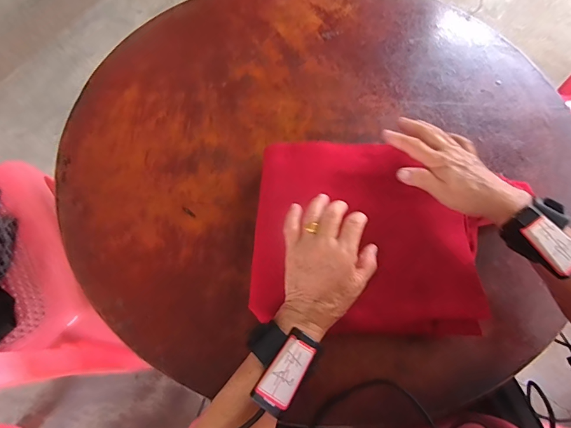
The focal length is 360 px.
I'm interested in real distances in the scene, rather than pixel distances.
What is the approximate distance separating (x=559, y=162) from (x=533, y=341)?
290mm

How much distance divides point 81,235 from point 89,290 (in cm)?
7.9

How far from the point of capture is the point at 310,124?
0.57 m

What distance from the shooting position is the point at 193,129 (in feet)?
1.85

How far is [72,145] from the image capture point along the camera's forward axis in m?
0.55

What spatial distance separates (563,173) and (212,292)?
0.55 meters

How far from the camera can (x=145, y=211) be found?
0.50 meters

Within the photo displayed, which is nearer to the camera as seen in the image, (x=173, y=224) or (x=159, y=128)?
(x=173, y=224)

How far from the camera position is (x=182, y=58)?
0.63m

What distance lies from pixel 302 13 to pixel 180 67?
0.860 feet

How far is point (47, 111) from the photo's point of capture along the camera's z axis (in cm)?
124.6

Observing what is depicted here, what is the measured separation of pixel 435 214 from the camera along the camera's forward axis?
45.8 centimetres

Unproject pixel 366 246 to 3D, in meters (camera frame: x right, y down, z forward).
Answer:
(0.090, 0.037, 0.399)

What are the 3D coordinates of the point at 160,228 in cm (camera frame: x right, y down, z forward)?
(-17.2, 2.0, 49.2)

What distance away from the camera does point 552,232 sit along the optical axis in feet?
1.06

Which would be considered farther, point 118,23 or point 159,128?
point 118,23

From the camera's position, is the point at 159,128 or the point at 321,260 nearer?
the point at 321,260

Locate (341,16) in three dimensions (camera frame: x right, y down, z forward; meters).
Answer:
(0.108, -0.380, 0.686)

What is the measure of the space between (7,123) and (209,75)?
3.138ft

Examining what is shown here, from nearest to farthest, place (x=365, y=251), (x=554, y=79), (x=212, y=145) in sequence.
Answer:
(x=365, y=251)
(x=212, y=145)
(x=554, y=79)

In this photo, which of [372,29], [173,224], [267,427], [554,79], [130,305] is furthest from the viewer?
[554,79]

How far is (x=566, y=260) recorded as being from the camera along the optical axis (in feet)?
1.05

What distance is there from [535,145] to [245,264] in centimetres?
48.7
